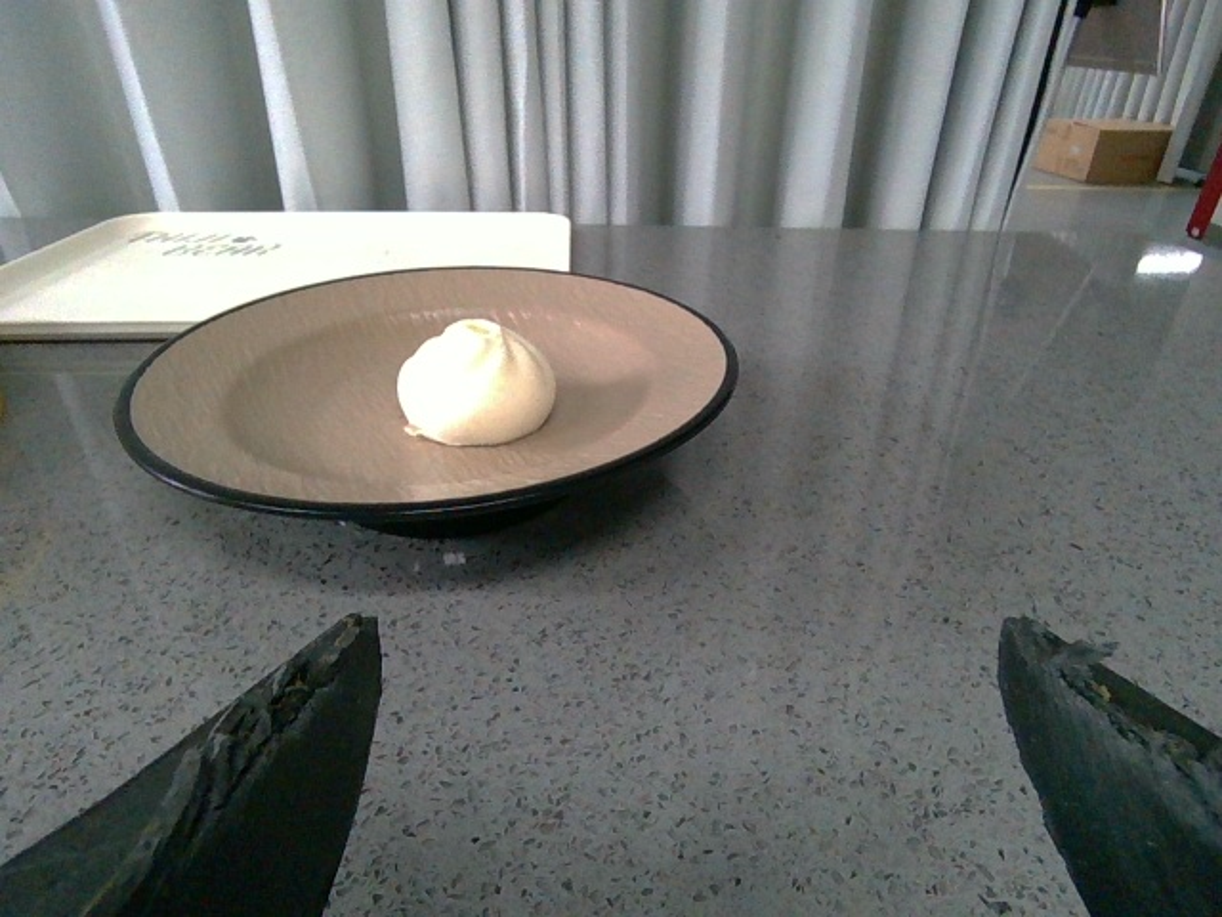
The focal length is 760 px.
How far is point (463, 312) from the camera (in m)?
0.364
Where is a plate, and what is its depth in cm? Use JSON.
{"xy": [264, 409], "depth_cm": 28.8}
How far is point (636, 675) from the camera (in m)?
0.212
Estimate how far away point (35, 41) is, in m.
0.647
